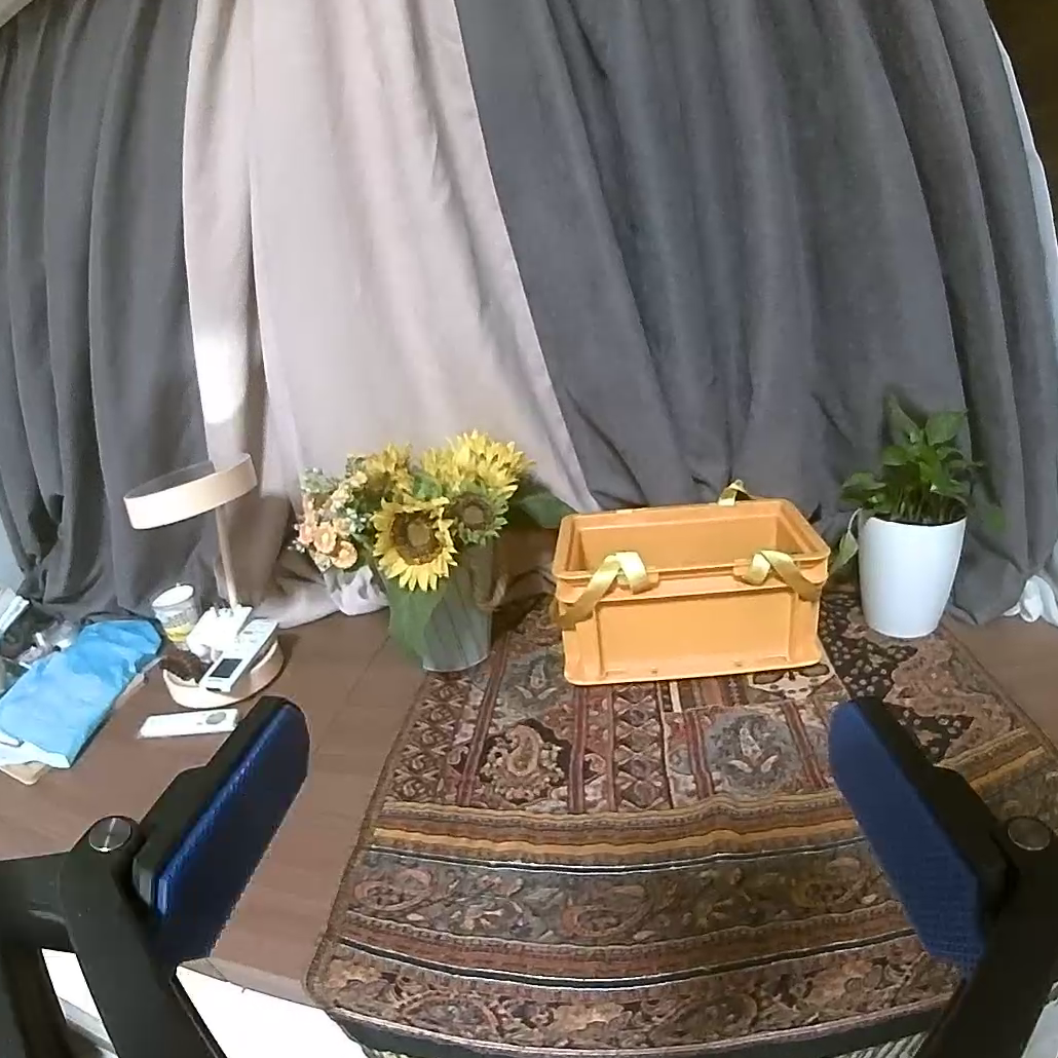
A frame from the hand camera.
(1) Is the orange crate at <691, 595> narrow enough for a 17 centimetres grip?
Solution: Nope.
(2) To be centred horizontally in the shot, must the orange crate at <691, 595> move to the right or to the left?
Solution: left
